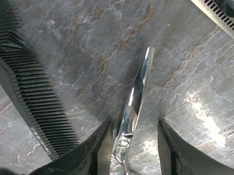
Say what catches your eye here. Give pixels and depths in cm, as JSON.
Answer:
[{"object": "long flat black comb", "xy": [7, 66], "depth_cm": 13.0}]

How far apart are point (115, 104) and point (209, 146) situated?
0.245 ft

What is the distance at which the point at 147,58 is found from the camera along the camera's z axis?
0.118m

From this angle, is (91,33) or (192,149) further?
(91,33)

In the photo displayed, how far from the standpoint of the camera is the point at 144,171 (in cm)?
18.3

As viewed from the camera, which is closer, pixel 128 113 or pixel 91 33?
pixel 91 33

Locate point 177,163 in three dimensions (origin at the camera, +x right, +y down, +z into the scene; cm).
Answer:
(2.2, 2.7, 7.9)

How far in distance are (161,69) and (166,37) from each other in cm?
1.8

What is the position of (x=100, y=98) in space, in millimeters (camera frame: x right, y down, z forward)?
(-10, 7, 140)

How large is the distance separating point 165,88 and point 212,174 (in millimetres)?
71

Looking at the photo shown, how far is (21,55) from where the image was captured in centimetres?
12.6

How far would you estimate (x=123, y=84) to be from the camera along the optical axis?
5.16 inches

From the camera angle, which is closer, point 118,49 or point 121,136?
point 118,49

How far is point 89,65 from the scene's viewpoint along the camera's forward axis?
4.97 inches

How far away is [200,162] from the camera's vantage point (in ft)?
0.255

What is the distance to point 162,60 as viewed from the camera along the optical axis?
11.9 cm

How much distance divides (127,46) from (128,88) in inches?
1.06

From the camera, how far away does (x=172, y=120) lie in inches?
5.68
